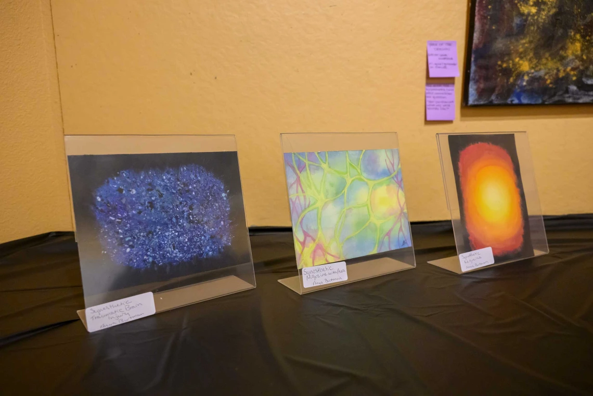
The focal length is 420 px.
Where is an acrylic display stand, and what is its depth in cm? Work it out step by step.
Pixel: (188, 281)
Opposite edges: (127, 135), (198, 301)
Size in the image = √((198 - 127)² + (301 - 135)²) = 181 px
Real size ≈ 25.1 cm
Depth = focal length × real size / size in the image = 420 × 25.1 / 181 = 58.2 cm
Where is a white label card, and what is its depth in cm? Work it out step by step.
Pixel: (119, 311)
Opposite edges: (87, 321), (153, 302)
Size in the image = √((153 - 87)² + (321 - 302)²) = 69 px
Real size ≈ 8.7 cm
Depth = focal length × real size / size in the image = 420 × 8.7 / 69 = 53.0 cm
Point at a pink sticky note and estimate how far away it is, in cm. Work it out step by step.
Pixel: (440, 102)
Opposite edges: (440, 84), (440, 120)
Size in the image = 120 - 84 = 36 px
Real size ≈ 7.7 cm
Depth = focal length × real size / size in the image = 420 × 7.7 / 36 = 89.8 cm
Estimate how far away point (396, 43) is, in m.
0.840
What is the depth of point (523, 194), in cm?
74.0
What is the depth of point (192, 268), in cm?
58.3
